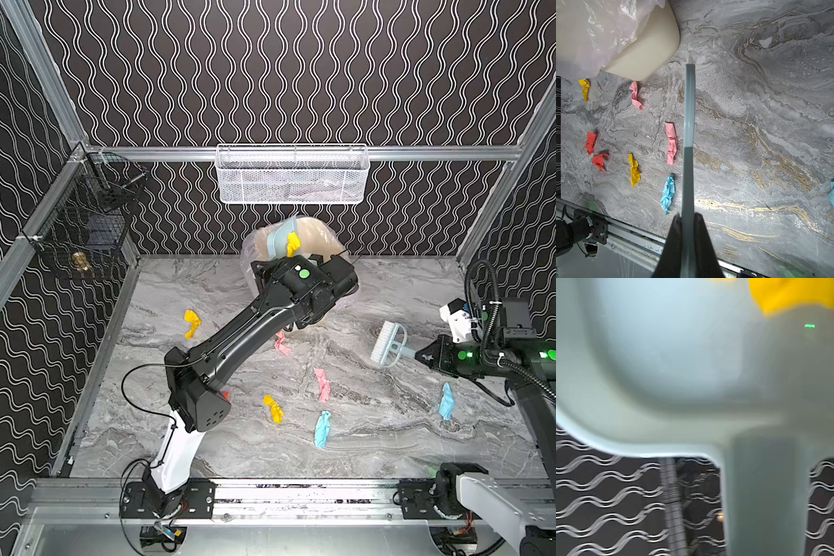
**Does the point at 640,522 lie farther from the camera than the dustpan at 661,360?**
Yes

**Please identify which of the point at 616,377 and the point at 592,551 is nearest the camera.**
The point at 616,377

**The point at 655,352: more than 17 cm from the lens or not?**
No

